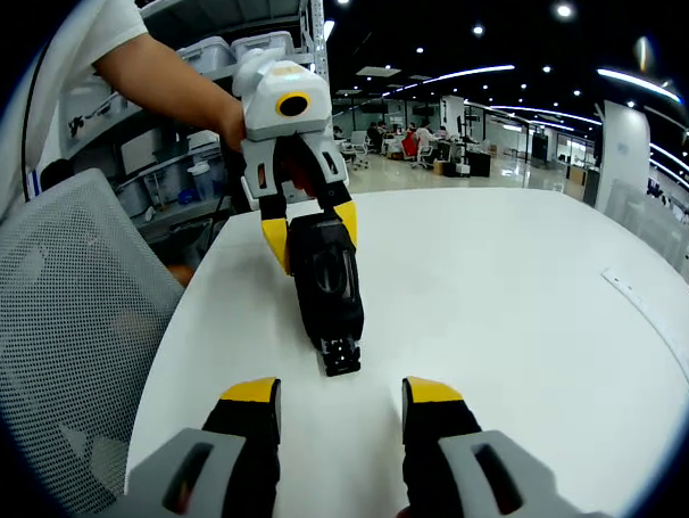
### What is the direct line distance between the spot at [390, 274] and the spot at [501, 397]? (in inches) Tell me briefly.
Straight-line distance, the spot at [390, 274] to the spot at [501, 397]: 6.6in.

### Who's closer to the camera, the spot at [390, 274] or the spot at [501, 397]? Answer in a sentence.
Out of the spot at [390, 274] and the spot at [501, 397], closest to the camera is the spot at [501, 397].

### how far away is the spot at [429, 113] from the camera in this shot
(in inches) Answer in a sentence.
Looking through the camera, the spot at [429, 113] is about 201.1in away.

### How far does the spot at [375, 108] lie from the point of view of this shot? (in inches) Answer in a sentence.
Along the camera's viewing axis, the spot at [375, 108] is 206.0in out.

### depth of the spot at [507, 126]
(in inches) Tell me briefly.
The camera is separated from the spot at [507, 126] by 170.4in.

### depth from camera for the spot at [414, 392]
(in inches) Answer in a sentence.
The distance between the lens and the spot at [414, 392] is 3.4in.

